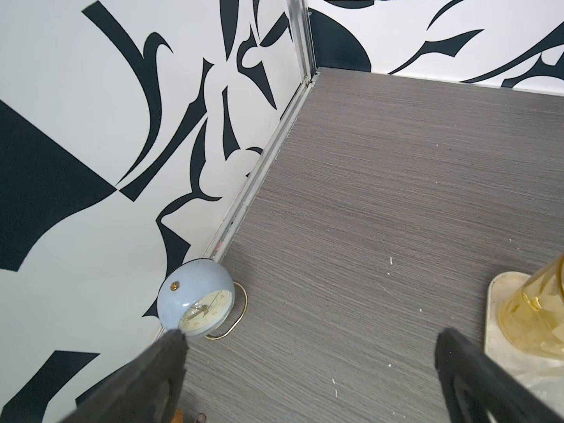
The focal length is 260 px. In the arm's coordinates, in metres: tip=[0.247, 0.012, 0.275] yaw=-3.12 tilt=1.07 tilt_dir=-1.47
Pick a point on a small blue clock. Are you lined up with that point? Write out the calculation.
Small blue clock: pixel (196, 302)
Going straight down, the gripper lands at: (334, 375)
Gap right in the picture ≈ -0.148 m
Gap up in the picture ≈ 0.063 m
Picture right, in the arm's axes = (cos(yaw), sin(yaw)) = (cos(-3.12), sin(-3.12)) = (-1.000, -0.022)
Picture up, in the arm's axes = (-sin(yaw), cos(yaw)) = (0.022, -1.000)
Move = gap right × picture right + gap up × picture up = -0.148 × (-1.000, -0.022) + 0.063 × (0.022, -1.000) = (0.149, -0.060) m
New position = tip + move = (0.247, 0.012) + (0.149, -0.060) = (0.396, -0.048) m
Length of the move = √(0.149² + (-0.060)²) = 0.161 m
Lined up (within 0.02 m)? 0.161 ≥ 0.02, so no
